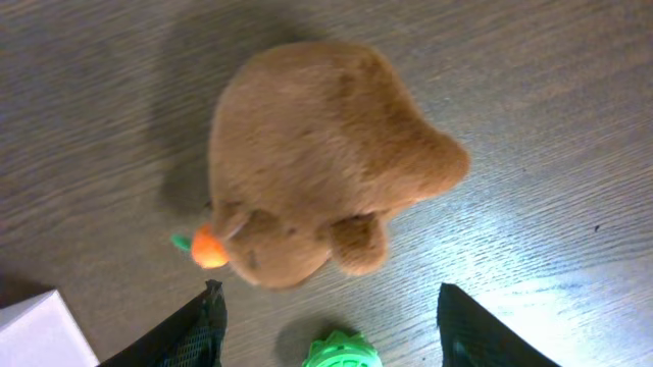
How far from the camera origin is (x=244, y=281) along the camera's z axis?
0.671 ft

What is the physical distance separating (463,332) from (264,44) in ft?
0.542

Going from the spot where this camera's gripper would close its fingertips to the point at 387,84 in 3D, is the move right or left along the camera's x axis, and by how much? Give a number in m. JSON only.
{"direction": "right", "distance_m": 0.023}

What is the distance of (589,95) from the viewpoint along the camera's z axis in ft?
0.669

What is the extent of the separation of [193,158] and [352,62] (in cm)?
11.3

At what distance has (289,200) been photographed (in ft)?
0.412

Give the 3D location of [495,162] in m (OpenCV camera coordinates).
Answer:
(0.107, -0.012, 0.206)

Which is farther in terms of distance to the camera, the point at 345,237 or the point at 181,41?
the point at 181,41

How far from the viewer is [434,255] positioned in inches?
8.41

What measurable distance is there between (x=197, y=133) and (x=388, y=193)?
0.121 m

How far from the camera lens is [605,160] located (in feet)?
0.699

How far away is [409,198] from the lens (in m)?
0.120

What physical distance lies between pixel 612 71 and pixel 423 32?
0.124 meters

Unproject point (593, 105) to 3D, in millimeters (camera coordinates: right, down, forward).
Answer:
(169, -48, 206)

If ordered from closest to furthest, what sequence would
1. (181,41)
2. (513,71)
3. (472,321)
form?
(472,321) < (181,41) < (513,71)

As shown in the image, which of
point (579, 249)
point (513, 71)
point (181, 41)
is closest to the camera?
point (181, 41)

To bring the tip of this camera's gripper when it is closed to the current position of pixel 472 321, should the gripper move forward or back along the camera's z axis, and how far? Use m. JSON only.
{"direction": "back", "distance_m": 0.023}

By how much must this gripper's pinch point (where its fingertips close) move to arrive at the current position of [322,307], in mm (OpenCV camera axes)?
(0, 46, 118)

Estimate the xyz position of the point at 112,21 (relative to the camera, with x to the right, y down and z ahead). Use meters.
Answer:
(-0.111, -0.084, 0.172)

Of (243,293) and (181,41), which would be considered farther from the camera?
(243,293)

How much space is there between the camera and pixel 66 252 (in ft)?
0.627

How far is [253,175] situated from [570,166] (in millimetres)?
204

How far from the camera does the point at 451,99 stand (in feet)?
0.643

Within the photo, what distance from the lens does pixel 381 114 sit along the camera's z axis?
118 mm

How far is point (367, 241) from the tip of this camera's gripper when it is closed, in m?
0.033

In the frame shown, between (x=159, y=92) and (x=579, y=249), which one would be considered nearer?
(x=159, y=92)

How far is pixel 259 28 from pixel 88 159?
120 mm
